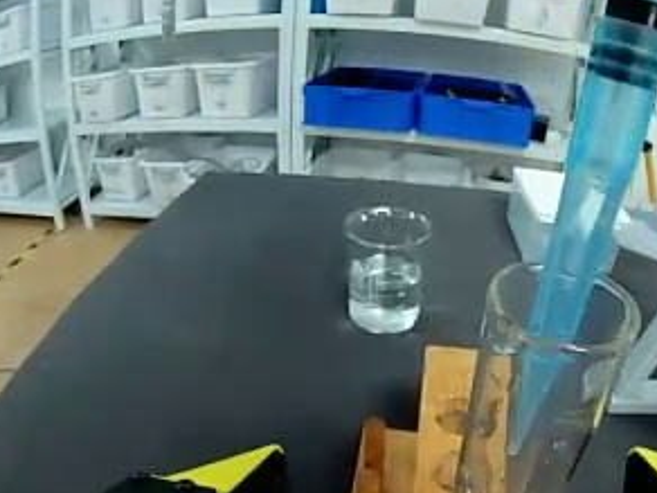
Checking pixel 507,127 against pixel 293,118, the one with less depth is pixel 507,127.
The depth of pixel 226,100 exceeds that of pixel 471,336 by 1.50 meters.
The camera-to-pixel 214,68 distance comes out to 1.80 meters.
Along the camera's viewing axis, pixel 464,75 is 2.08 meters out.
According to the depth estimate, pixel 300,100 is 1.78 meters from the camera.
